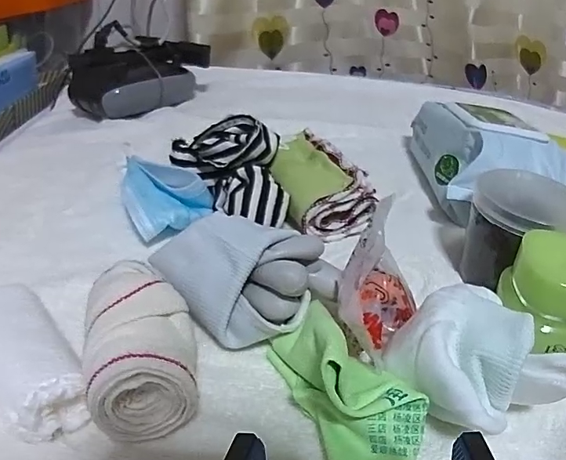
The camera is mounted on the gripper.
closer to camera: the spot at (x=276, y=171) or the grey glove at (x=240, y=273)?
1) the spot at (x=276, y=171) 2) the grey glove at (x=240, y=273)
2) the grey glove at (x=240, y=273)
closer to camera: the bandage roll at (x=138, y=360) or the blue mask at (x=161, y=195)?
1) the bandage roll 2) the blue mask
1) the bandage roll
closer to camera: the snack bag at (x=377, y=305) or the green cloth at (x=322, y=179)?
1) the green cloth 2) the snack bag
2) the snack bag
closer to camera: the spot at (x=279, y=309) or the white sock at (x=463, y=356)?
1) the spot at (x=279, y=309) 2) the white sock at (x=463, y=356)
2) the white sock at (x=463, y=356)
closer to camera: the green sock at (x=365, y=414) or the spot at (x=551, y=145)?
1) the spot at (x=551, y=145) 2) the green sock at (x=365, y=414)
2) the green sock at (x=365, y=414)
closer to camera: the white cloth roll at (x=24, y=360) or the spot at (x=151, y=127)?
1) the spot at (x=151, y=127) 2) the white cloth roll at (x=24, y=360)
2) the white cloth roll at (x=24, y=360)
